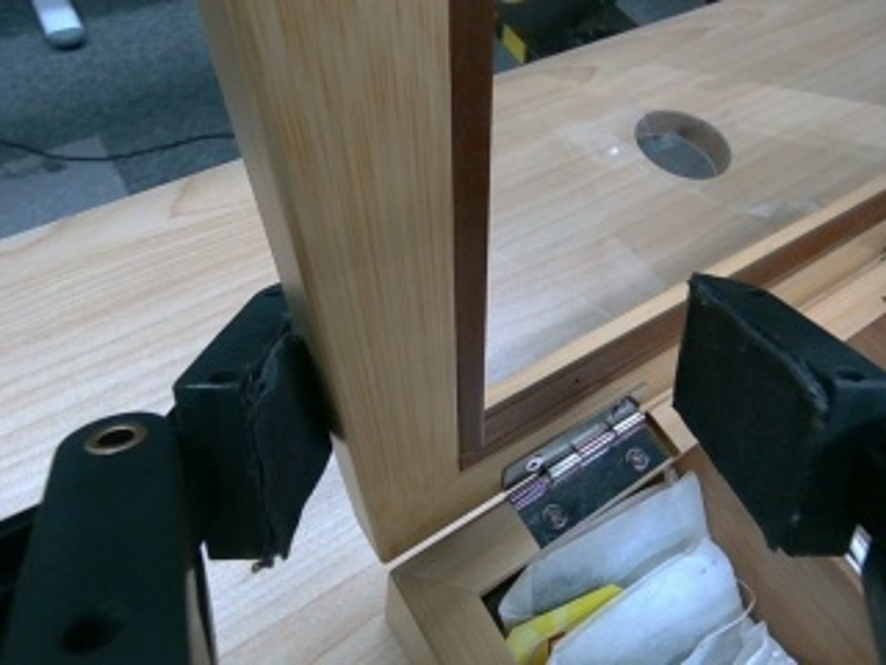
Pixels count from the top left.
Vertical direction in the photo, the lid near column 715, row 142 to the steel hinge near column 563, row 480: down.
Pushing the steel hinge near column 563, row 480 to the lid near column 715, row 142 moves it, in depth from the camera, farther
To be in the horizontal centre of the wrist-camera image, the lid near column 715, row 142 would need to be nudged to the left.
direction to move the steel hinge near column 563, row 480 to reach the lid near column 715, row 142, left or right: right
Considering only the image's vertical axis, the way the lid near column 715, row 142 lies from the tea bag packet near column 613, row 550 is up.
